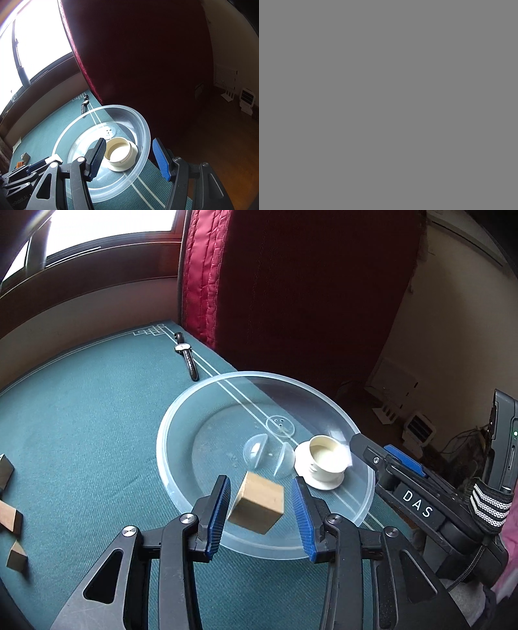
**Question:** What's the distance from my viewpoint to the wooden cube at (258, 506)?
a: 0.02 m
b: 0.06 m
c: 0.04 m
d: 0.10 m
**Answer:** d: 0.10 m

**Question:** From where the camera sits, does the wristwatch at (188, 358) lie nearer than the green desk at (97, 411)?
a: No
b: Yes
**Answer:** a: No

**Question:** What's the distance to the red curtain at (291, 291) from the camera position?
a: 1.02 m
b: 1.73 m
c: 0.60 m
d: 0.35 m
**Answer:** d: 0.35 m

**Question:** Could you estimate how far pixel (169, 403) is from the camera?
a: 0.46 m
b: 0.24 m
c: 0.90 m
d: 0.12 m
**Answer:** b: 0.24 m

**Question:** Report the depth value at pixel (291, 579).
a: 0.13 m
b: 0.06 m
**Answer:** a: 0.13 m

